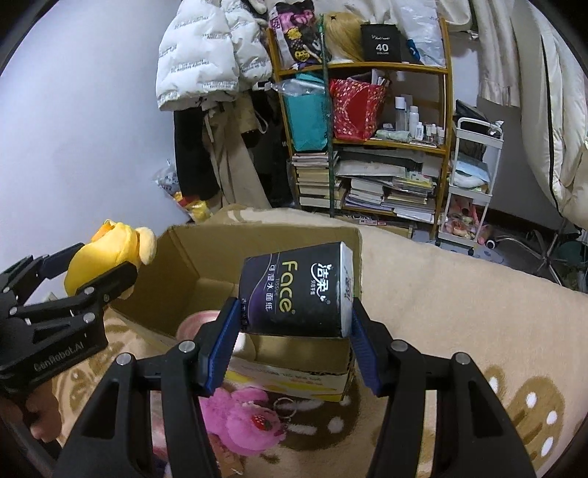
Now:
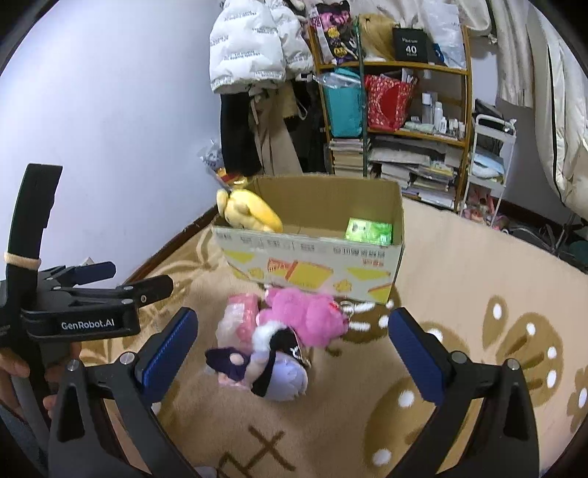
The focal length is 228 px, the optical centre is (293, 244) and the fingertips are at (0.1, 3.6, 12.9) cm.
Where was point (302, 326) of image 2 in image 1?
[224, 435]
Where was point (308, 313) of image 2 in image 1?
[228, 425]
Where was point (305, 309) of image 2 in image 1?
[225, 419]
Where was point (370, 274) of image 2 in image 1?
[307, 387]
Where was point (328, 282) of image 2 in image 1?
[254, 383]
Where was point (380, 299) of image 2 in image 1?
[330, 399]
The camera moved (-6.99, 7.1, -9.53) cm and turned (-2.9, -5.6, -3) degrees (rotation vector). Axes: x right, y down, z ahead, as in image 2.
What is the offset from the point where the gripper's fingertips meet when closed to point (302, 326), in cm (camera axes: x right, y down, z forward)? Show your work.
In image 1: (224, 435)
Lens distortion: too large to triangulate
Estimated depth ≈ 26.2 cm
Right of the camera ≈ 1.1 cm
Down from the camera ≈ 9.9 cm
Offset = (right, down, depth) - fingertips = (1.1, 9.9, 26.2) - (0.1, 3.6, 12.9) = (1.0, 6.3, 13.3) cm
If I closed now, would that point be between the fingertips? no
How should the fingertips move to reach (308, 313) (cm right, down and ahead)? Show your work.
In image 1: (228, 425)
Lens distortion: too large to triangulate
Estimated depth ≈ 26.2 cm
Right of the camera ≈ 1.8 cm
Down from the camera ≈ 8.2 cm
Offset = (right, down, depth) - fingertips = (1.8, 8.2, 26.2) - (0.1, 3.6, 12.9) = (1.7, 4.6, 13.3) cm
If I closed now, would that point be between the fingertips? no
